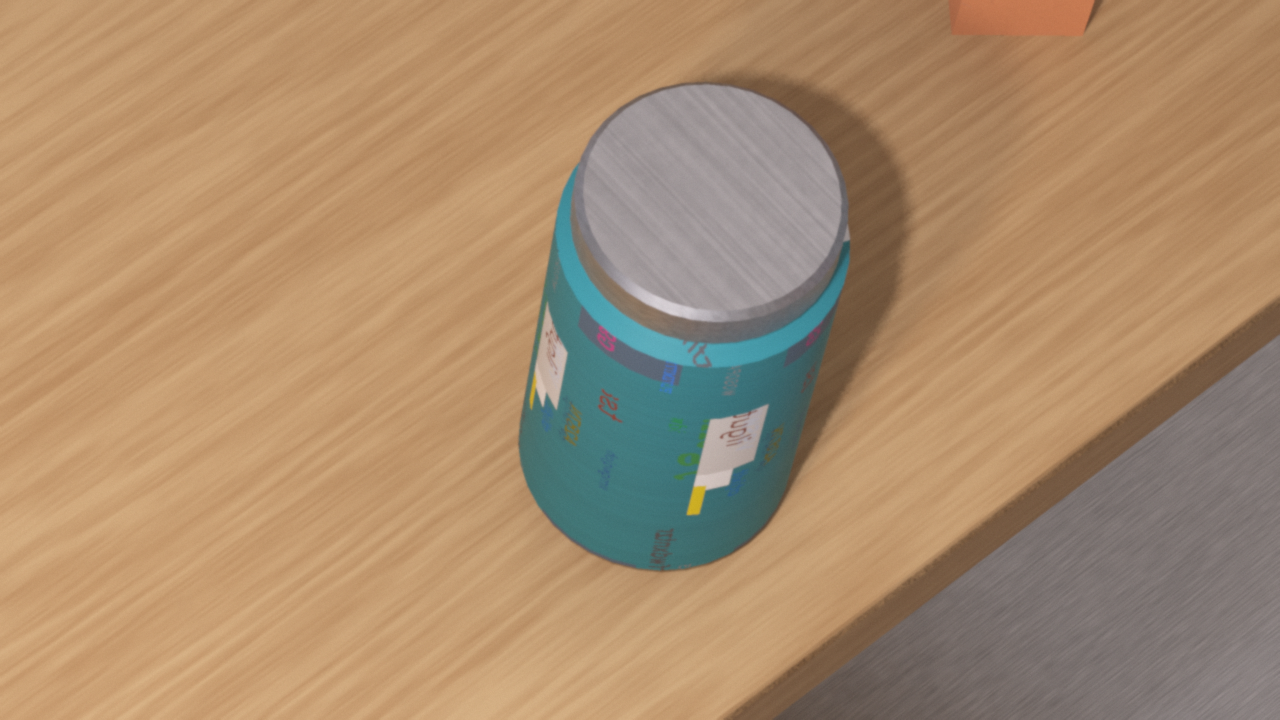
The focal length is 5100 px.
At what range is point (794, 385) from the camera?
1.269m

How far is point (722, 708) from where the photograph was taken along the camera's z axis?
4.358 ft

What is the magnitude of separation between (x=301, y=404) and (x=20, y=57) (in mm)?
130

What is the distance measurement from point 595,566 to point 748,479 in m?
0.061

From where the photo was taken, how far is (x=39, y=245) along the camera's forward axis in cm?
137.2

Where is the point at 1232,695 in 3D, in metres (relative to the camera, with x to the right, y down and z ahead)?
(0.257, 0.146, 2.213)

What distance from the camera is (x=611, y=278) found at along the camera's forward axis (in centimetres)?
122.6

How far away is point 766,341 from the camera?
1.240 metres

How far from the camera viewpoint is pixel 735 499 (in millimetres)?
1311

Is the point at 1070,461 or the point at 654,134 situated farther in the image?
the point at 1070,461

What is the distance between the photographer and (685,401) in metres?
1.254

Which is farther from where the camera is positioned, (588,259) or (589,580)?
(589,580)

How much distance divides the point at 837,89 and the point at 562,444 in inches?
6.64

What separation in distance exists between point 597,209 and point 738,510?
0.394 feet

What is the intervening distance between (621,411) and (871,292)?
144mm

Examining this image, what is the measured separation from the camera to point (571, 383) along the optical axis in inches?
50.24

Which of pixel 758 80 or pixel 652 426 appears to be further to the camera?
pixel 758 80

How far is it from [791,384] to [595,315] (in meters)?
0.057

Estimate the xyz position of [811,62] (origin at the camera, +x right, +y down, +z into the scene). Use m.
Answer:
(0.048, -0.083, 1.423)

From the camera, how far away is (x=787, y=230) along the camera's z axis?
1235 mm

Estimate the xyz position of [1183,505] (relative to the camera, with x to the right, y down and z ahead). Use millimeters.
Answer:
(240, 64, 2254)
